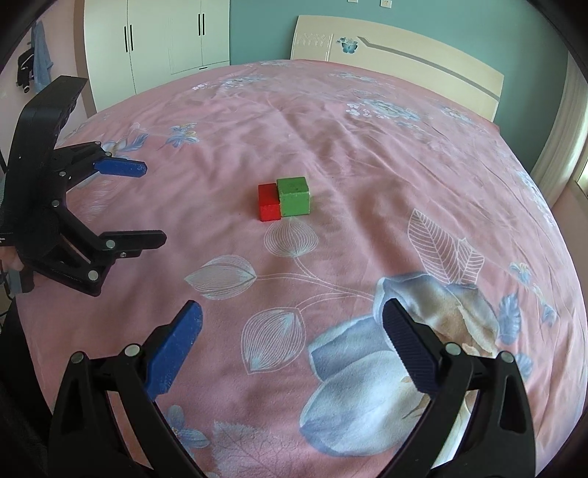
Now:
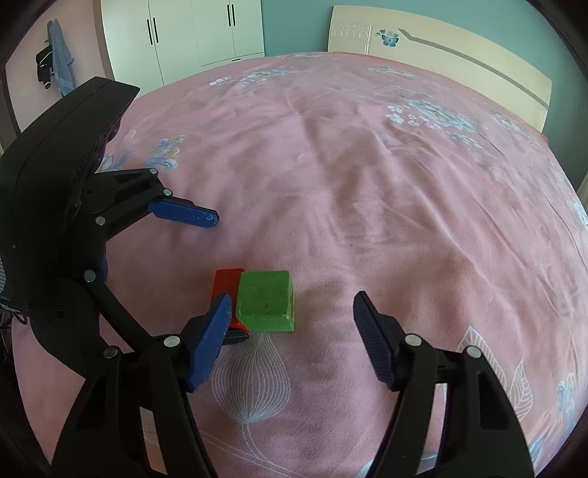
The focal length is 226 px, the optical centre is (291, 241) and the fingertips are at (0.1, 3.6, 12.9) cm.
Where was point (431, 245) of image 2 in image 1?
[382, 175]
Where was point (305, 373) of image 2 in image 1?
[323, 229]
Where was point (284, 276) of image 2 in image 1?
[303, 179]
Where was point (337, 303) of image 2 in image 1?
[331, 199]
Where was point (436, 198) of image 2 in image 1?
[383, 155]
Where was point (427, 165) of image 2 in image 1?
[377, 138]
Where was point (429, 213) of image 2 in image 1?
[379, 161]
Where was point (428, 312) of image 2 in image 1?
[385, 203]
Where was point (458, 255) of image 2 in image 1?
[400, 178]
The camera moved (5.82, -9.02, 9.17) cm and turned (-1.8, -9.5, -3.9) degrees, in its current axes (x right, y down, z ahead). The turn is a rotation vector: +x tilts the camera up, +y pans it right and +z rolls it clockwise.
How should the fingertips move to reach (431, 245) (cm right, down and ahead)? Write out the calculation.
In image 1: (382, 175)
Lens distortion: too large to triangulate
Depth ≈ 15.9 cm
Right of the camera ≈ 11.5 cm
Down from the camera ≈ 0.3 cm
Offset = (right, down, depth) − fingertips = (11.5, 0.3, 15.9) − (0.1, 3.6, 12.9) = (11.4, -3.3, 3.0) cm
Between the fingers? no
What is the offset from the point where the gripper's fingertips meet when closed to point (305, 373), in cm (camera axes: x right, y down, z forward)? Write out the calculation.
In image 1: (323, 229)
Lens distortion: too large to triangulate
Depth ≈ 11.2 cm
Right of the camera ≈ 0.8 cm
Down from the camera ≈ 7.5 cm
Offset = (right, down, depth) − fingertips = (0.8, 7.5, 11.2) − (0.1, 3.6, 12.9) = (0.7, 3.9, -1.7) cm
Between the fingers? no
